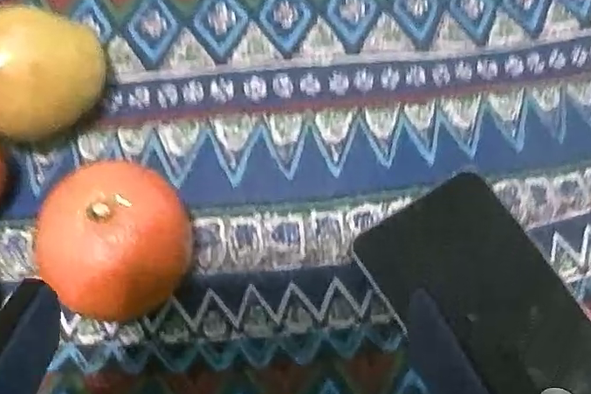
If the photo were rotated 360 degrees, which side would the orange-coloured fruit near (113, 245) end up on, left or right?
left
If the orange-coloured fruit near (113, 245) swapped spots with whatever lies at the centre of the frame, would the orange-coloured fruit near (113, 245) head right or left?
right
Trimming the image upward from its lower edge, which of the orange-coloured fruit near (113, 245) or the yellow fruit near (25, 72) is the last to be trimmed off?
the yellow fruit
